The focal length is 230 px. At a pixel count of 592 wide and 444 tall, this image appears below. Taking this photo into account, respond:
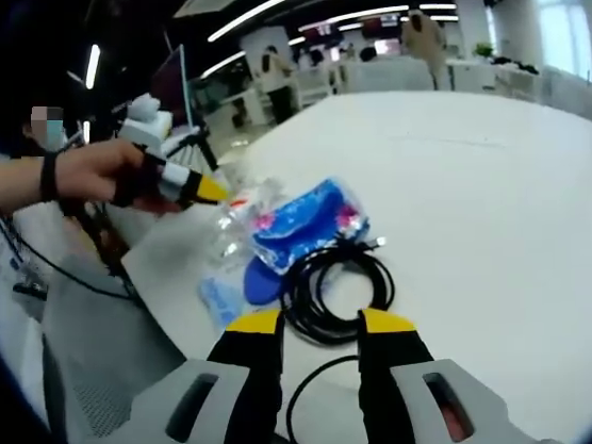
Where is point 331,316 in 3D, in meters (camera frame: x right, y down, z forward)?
(0.031, 0.088, 0.193)

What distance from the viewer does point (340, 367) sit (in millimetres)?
166

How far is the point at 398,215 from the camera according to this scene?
0.925 feet

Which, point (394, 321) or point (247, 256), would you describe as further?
point (247, 256)

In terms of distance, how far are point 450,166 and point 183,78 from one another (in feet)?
2.064

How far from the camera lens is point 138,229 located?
4.823 feet

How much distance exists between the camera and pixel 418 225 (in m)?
0.257

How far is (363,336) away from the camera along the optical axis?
80 mm

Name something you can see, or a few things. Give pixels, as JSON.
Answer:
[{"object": "cable", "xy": [334, 289]}]

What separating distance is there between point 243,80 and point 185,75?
432.9cm

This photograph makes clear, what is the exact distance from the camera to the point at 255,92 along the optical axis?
357.6 centimetres

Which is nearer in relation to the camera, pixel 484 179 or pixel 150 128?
pixel 150 128

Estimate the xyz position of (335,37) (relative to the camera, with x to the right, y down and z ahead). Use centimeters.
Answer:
(56.6, -289.0, 263.3)

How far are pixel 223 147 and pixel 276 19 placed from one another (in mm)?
2612

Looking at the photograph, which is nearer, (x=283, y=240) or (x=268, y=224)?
(x=283, y=240)

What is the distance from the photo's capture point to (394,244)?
0.249 metres

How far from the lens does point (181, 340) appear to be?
0.754 feet

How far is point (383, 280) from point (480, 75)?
3357 mm
